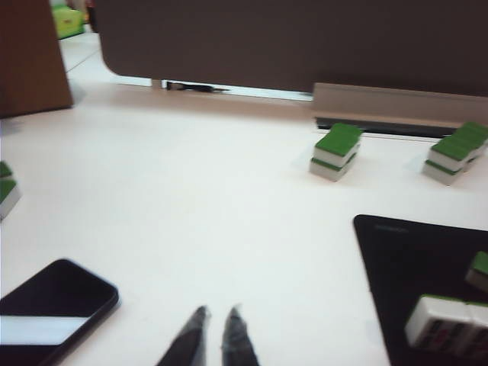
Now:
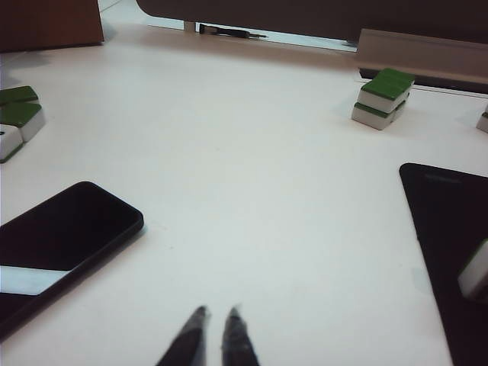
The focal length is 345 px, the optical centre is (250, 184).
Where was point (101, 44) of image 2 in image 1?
[70, 107]
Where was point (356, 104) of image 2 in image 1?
[312, 159]
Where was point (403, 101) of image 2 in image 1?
[354, 153]
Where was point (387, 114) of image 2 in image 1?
[340, 168]
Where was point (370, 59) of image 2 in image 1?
[325, 108]
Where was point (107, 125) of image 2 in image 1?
[80, 195]
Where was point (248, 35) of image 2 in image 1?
[212, 89]
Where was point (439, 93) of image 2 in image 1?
[388, 139]
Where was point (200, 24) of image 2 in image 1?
[166, 81]
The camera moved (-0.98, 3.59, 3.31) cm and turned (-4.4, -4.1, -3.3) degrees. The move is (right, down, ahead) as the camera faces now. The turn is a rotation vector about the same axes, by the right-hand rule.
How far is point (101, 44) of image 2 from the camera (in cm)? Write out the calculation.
In image 1: (70, 107)
Lens distortion: small
With the camera's turn undone = (70, 107) rotated by (4.4, 4.1, 3.3) degrees = (102, 72)
Disparity in y = 72 - 44 = 28 px
Pixels from centre = 72 - 184 = -112 px
Depth = (focal length · move down - pixels from centre · move ahead) / disparity = (345 · 3.59 - (-112) · 3.31) / 28 = (1238.55 - (-370.72)) / 28 = 1609.27 / 28 = 57.5 cm
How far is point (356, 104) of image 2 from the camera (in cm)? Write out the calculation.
In image 1: (312, 159)
Lens distortion: small
With the camera's turn undone = (312, 159) rotated by (4.4, 4.1, 3.3) degrees = (341, 136)
Disparity in y = 136 - 104 = 32 px
Pixels from centre = 136 - 184 = -48 px
Depth = (focal length · move down - pixels from centre · move ahead) / disparity = (345 · 3.59 - (-48) · 3.31) / 32 = (1238.55 - (-158.88)) / 32 = 1397.43 / 32 = 43.7 cm
